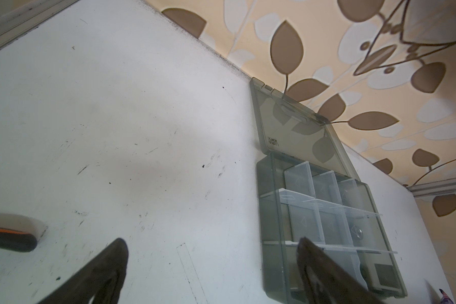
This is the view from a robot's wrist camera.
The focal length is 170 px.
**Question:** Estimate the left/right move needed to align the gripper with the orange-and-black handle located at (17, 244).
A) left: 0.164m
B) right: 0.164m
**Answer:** A

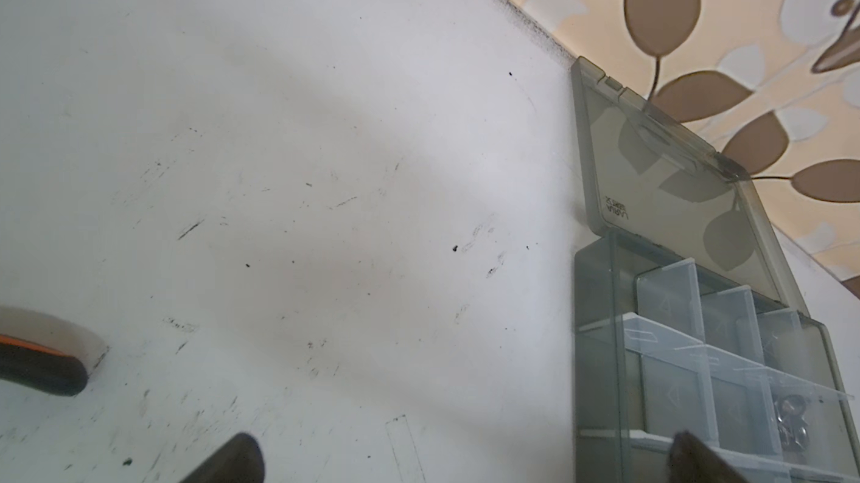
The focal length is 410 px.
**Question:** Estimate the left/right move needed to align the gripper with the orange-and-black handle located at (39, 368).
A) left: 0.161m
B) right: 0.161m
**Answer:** A

